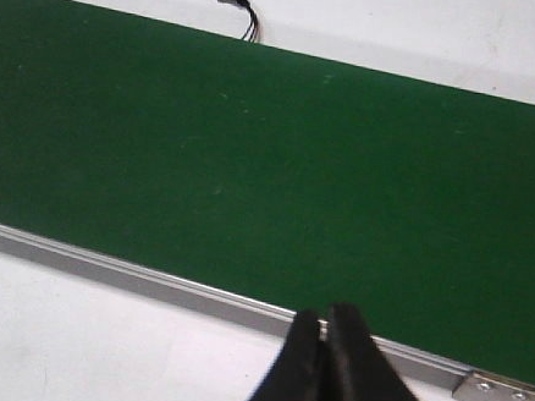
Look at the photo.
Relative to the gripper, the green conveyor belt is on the right.
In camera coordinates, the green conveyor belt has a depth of 287 mm.
